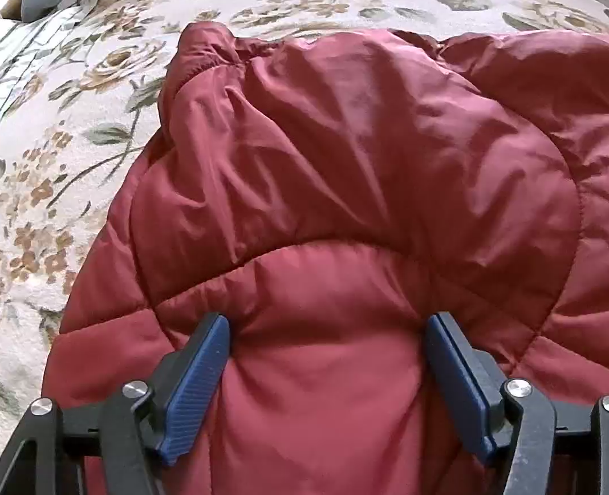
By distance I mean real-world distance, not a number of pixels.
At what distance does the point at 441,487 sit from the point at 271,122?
0.480ft

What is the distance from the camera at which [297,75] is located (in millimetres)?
145

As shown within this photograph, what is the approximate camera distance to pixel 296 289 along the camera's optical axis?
11.4 cm

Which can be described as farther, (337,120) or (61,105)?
(61,105)

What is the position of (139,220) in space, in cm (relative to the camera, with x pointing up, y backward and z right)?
(1.0, -12.8, -6.5)

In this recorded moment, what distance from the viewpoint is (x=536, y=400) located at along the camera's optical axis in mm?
63

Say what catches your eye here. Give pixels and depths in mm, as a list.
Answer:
- dark red quilted jacket (401,167): 121 mm
- floral bedsheet (59,110): 370 mm

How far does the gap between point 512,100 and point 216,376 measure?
6.51 inches

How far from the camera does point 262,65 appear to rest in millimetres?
158

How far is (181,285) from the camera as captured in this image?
121mm

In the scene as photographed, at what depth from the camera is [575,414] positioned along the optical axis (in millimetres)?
60

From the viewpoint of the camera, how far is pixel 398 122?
0.413 feet

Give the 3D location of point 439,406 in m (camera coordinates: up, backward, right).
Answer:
(-0.050, -0.097, 0.041)

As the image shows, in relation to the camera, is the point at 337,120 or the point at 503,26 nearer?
the point at 337,120

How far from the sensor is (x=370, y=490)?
8.5 cm

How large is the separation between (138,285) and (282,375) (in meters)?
0.06

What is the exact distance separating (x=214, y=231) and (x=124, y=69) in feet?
1.30
